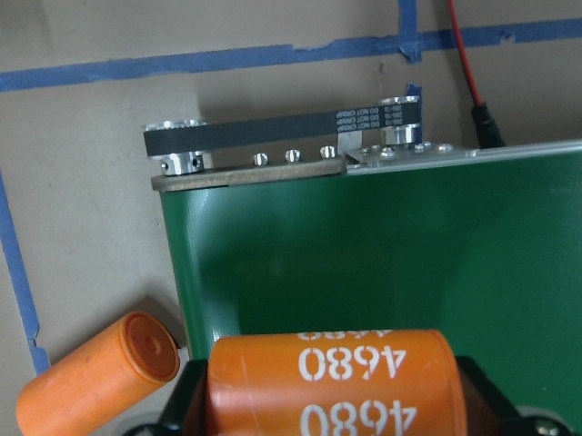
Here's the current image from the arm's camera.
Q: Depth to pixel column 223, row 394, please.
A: 13.2 centimeters
